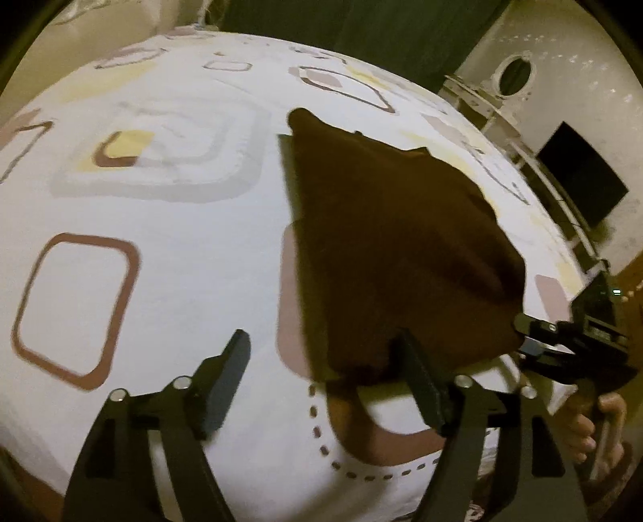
> Who is nearer to the camera, the spot at pixel (283, 246) or the spot at pixel (241, 138)?
the spot at pixel (283, 246)
> What's the distance to the spot at pixel (302, 362) from the camera position?
0.127 m
> What's the depth to the spot at pixel (508, 166)?
0.735 m
